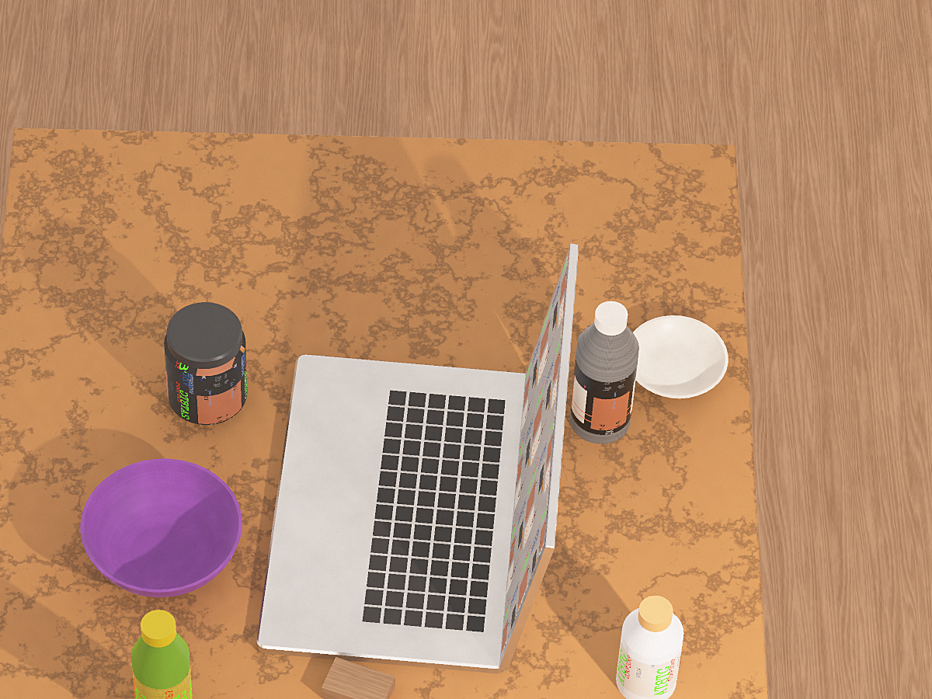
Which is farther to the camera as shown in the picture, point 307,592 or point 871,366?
point 871,366

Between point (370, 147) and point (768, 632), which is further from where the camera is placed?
point (768, 632)

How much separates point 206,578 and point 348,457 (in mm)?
209

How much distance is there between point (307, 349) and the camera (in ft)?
10.884

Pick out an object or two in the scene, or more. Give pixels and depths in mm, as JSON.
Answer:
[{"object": "block", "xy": [356, 682], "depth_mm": 3071}, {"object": "bowl", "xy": [679, 356], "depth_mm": 3322}]

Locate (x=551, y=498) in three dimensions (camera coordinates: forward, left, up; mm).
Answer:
(2961, -74, -129)

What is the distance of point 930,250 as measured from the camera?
14.309 ft

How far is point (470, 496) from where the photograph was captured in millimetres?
3203

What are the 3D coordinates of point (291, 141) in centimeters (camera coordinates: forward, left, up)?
(347.7, 17.7, 21.1)

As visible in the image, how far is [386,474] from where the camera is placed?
3216 millimetres

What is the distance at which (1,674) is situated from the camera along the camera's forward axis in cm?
308.5

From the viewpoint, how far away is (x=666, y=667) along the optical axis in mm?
3041

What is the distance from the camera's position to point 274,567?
3.150m

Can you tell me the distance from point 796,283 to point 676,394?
1065mm

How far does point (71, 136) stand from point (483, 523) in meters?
0.632

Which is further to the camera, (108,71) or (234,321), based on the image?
(108,71)

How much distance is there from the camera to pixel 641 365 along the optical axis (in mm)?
3312

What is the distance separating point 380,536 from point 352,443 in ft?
0.355
